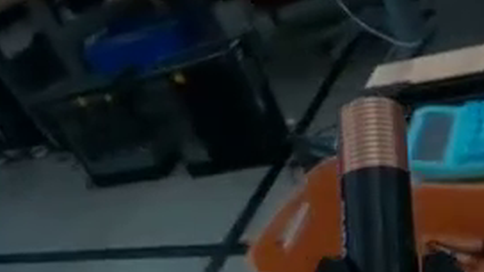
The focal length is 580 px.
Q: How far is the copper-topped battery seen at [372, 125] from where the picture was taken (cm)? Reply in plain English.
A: Along the camera's viewing axis, the copper-topped battery seen at [372, 125] is 11.7 centimeters out.
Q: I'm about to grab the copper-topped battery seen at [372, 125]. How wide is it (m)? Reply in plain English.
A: From the image, the width of the copper-topped battery seen at [372, 125] is estimated at 0.013 meters.
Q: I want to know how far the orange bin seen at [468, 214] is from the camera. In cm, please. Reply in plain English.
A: Measured from the camera, the orange bin seen at [468, 214] is 43.7 centimeters away.
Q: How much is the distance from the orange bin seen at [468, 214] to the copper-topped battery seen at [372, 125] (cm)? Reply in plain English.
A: The orange bin seen at [468, 214] and the copper-topped battery seen at [372, 125] sit about 34.0 centimeters from each other.
